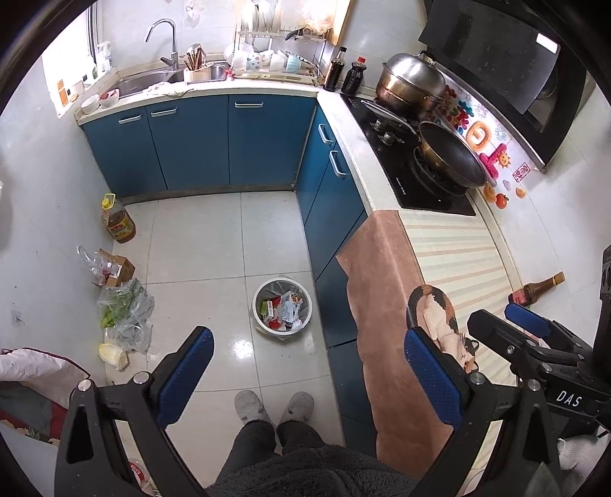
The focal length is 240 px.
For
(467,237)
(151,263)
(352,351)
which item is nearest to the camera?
(467,237)

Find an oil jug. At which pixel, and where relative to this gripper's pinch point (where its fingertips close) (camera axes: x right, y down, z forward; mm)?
(117,219), offset (-1084, -268, 871)

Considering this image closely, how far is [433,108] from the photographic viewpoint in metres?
0.758

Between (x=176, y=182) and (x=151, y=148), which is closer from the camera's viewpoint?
(x=151, y=148)

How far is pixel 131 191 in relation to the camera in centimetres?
114.2

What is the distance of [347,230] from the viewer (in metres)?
0.781

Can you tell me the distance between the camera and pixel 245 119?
95.2 centimetres

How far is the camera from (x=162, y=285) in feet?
3.635

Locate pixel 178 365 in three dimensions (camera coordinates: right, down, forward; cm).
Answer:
(-5.2, 4.3, 7.8)

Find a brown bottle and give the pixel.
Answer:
(536, 289)

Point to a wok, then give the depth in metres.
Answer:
(450, 153), 0.703 metres

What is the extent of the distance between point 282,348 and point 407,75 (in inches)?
53.92

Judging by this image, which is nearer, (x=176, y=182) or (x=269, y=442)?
(x=269, y=442)

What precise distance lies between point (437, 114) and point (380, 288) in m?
0.982

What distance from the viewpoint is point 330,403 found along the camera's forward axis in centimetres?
103.9

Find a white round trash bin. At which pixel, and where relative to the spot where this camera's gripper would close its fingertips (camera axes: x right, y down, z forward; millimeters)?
(281,307), offset (-110, 177, 899)

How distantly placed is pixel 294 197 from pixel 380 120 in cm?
88.1

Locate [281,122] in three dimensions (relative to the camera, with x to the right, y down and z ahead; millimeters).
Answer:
(-122, -680, 1011)

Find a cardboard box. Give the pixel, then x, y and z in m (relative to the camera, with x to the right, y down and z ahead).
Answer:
(121,268), at (-0.978, 0.044, 0.949)

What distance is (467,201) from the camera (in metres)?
0.744

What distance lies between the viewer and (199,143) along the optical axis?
1003mm

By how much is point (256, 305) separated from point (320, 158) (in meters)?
0.700

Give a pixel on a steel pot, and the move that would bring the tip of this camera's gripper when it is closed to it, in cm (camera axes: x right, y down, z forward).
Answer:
[414, 82], offset (42.3, -72.7, 51.3)
